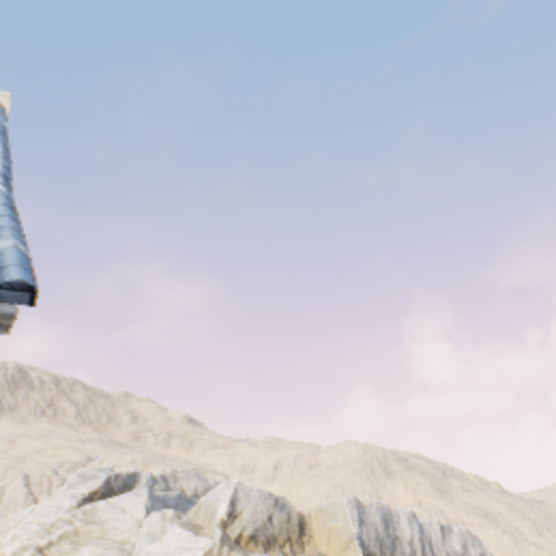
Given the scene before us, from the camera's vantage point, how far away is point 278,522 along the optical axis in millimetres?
38012

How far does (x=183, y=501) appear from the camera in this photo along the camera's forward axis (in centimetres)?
5118

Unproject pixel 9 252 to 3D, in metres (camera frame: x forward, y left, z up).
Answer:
(3.77, 1.25, 0.13)

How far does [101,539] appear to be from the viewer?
140 feet

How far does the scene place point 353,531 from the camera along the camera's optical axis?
36558 mm

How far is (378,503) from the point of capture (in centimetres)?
3937

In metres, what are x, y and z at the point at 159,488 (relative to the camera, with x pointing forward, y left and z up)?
(53.10, 7.59, -15.22)

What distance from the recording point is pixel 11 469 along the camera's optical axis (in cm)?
8087

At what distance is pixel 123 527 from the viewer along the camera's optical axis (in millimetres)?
43075

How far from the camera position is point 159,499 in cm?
4754

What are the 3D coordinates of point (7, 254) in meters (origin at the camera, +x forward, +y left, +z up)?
(3.75, 1.25, 0.12)

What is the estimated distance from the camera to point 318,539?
126ft
